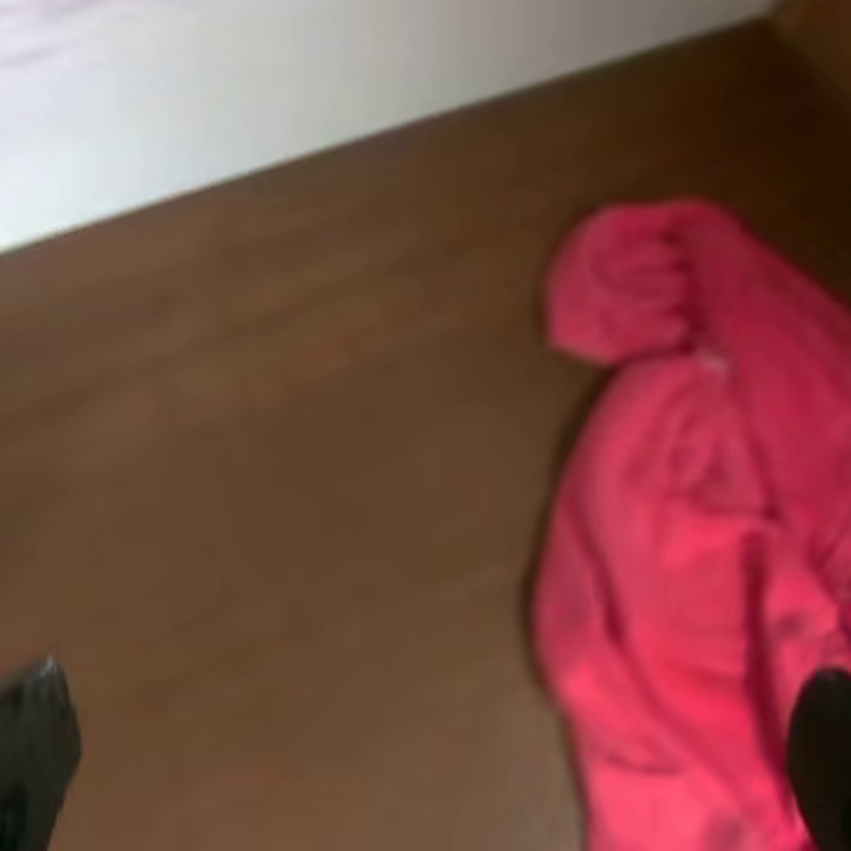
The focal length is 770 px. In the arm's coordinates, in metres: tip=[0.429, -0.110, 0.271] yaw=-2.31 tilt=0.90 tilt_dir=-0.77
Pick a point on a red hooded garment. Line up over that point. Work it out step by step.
Red hooded garment: at (745, 568)
Where the gripper would land: (406, 785)
Error right in the image: about 0.174 m
Error up in the image: about 0.103 m
Image right, in the arm's axes = (cos(yaw), sin(yaw)) = (cos(-2.31), sin(-2.31)) = (-0.674, -0.739)
Image up, in the arm's axes = (-sin(yaw), cos(yaw)) = (0.739, -0.674)
Move = error right * image right + error up * image up = 0.174 * (-0.674, -0.739) + 0.103 * (0.739, -0.674) = (-0.041, -0.198) m
Target = tip + move = (0.429, -0.110) + (-0.041, -0.198) = (0.388, -0.308) m
Length of the move = sqrt((-0.041)^2 + (-0.198)^2) = 0.202 m
Already lined up (within 0.02 m)? 0.202 >= 0.02, so no
